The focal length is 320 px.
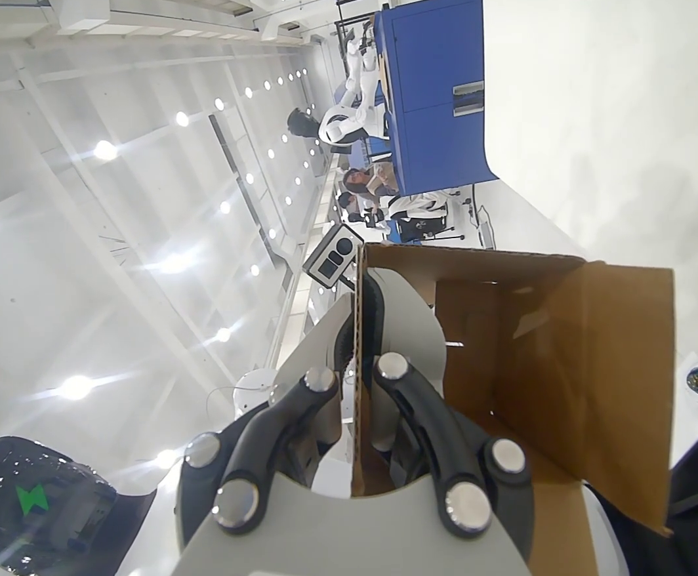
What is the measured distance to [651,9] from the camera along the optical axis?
0.209 metres

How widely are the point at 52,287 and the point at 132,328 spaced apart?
98.3 cm

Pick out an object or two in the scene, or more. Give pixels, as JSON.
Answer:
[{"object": "carton", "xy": [548, 367]}]

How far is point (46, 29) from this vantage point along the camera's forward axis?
3.255m

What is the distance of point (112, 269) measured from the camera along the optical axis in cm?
381.8

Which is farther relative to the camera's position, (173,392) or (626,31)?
(173,392)

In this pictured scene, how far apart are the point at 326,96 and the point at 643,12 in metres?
8.058

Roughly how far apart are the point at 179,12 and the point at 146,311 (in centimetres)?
474.7

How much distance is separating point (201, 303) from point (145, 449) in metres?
2.081

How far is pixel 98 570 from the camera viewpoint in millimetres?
387

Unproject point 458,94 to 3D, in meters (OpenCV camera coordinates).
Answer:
(0.383, -0.659, 1.071)

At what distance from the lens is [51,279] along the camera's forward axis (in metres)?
3.298

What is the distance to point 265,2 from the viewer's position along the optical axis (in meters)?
6.040

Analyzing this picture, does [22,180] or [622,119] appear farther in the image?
[22,180]

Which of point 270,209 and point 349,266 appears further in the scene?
point 270,209

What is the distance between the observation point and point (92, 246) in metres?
3.659

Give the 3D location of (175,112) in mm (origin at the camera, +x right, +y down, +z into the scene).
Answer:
(-2727, -2796, 4912)

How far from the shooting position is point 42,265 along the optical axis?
3241mm
